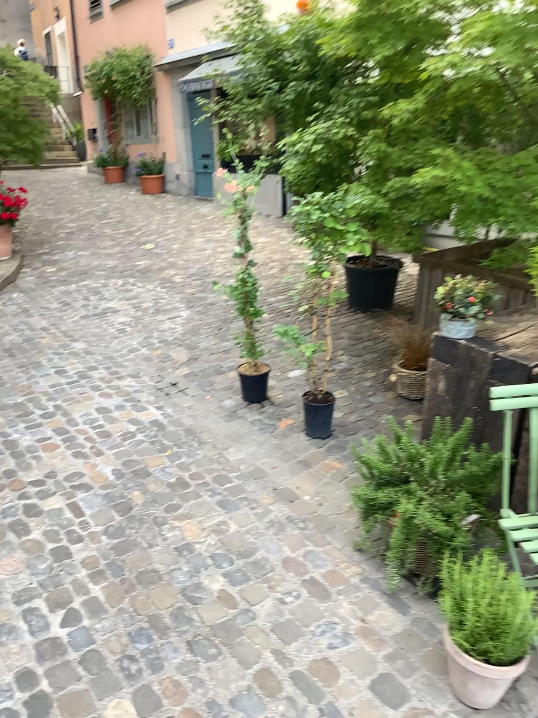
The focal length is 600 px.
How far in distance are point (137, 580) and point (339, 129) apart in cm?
294

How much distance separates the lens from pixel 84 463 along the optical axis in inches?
113

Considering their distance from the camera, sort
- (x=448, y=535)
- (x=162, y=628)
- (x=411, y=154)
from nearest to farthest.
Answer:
(x=162, y=628) → (x=448, y=535) → (x=411, y=154)

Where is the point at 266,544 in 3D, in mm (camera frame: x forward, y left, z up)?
(2348, 7, -760)

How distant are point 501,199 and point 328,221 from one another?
781 mm

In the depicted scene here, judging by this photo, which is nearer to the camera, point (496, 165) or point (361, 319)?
point (496, 165)

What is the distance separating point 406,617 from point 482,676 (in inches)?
14.9

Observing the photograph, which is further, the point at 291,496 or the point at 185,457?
the point at 185,457

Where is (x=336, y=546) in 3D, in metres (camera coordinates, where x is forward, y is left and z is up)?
(2.35, -0.27, -0.77)

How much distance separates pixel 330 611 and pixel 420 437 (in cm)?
102

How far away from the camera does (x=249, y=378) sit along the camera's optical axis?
3.46 m

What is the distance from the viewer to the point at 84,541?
232 centimetres

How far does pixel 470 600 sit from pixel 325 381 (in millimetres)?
2302

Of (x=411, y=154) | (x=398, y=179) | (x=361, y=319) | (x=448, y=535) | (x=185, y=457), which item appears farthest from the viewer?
(x=361, y=319)

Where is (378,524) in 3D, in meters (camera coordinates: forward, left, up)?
(2.23, -0.41, -0.65)

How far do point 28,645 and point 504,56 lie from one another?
246 centimetres

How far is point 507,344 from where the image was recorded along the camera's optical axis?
8.02 ft

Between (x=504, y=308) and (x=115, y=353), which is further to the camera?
(x=115, y=353)

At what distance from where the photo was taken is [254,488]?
9.00ft

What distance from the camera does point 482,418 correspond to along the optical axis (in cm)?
237

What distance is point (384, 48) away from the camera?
9.18 feet

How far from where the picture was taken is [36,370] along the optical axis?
400 centimetres

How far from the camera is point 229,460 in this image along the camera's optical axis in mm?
2973
